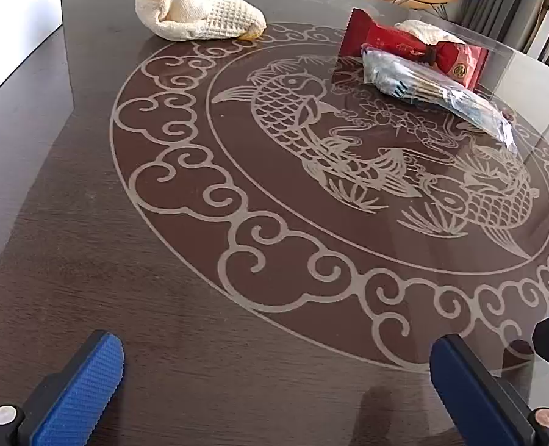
Ranking the spot at pixel 131,429 and the spot at pixel 39,28 by depth, the farther comes out as the spot at pixel 39,28.
The cream waffle-knit cloth at 200,17 appears at a camera distance of 24.5 centimetres.
The spot at pixel 339,119 is at a depth of 22.5 centimetres.
The distance between the camera and the spot at pixel 97,97 comes out to 20.2 centimetres.
The distance from the camera to the spot at pixel 540,331 is 13.4 centimetres.
The z-distance from the camera to the spot at pixel 69,204 is 14.9 centimetres.
